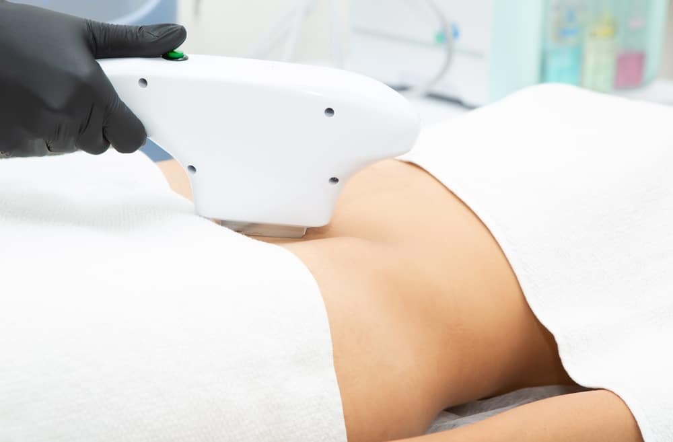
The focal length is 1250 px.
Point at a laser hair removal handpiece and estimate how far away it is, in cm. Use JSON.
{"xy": [264, 133], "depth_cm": 88.4}
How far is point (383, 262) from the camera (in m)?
0.88
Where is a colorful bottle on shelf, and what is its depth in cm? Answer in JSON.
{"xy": [600, 51], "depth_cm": 184.1}
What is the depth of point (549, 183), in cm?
96.8
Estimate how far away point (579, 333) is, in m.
0.92
